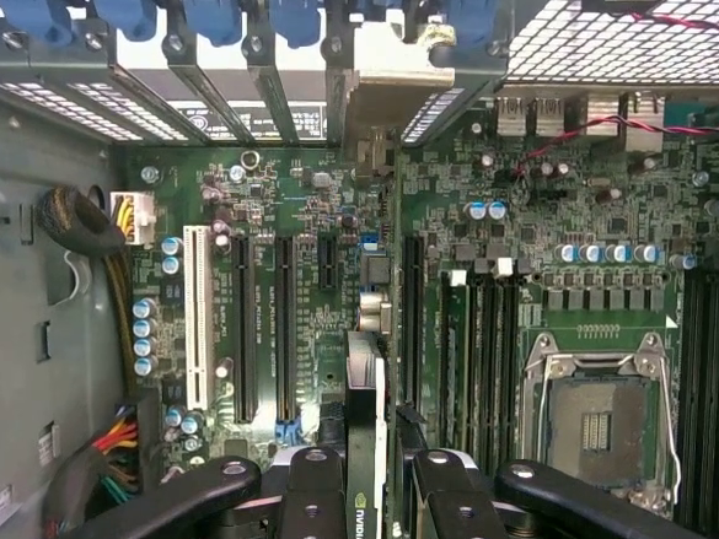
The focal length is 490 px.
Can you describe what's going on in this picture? A black gripper is holding an expansion card upright inside an open computer case. Beneath it is a green circuit board with long slots, small capacitors and a square processor socket on the right. Bundles of cables run along the grey metal wall on the left.
What's the depth to the bare CPU socket @ 593,415? 24.7 cm
I'd like the distance from the camera to the motherboard @ 321,213. 23.4 cm
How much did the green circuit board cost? The photo can't tell us that.
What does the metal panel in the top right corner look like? It is perforated all over with rows of small openings, like a mesh.
